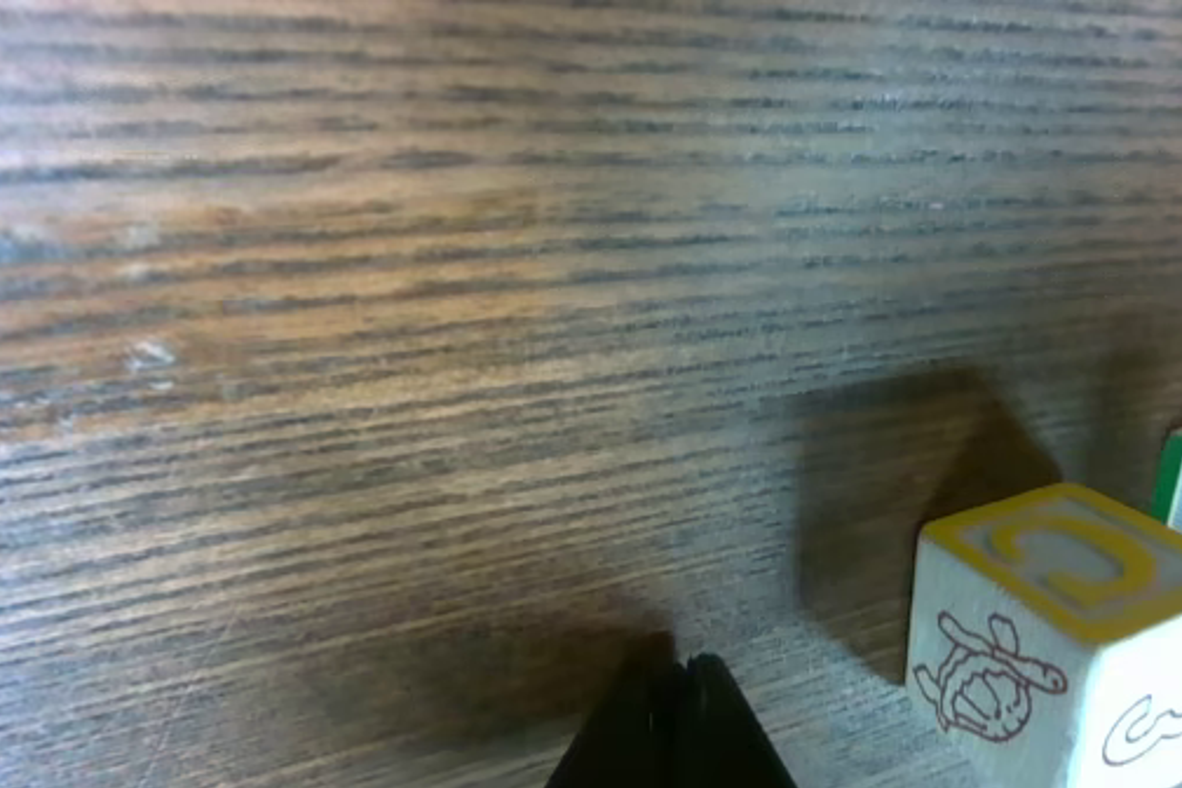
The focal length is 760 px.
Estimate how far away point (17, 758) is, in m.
0.073
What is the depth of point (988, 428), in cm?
10.7
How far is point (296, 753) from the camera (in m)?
0.084
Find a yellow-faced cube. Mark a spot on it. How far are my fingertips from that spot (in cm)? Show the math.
Where the fingertips would meet: pixel (668, 694), depth: about 9.5 cm
Yellow-faced cube: pixel (1082, 613), depth: about 8.8 cm
Ahead = object depth - fingertip depth = 8.8 - 9.5 = -0.7 cm
Right of the fingertips: about 4.8 cm
Down from the fingertips: about -1.2 cm
Total distance = sqrt(ahead^2 + right^2 + down^2) = sqrt((-0.7)^2 + 4.8^2 + (-1.2)^2) = 5.0 cm
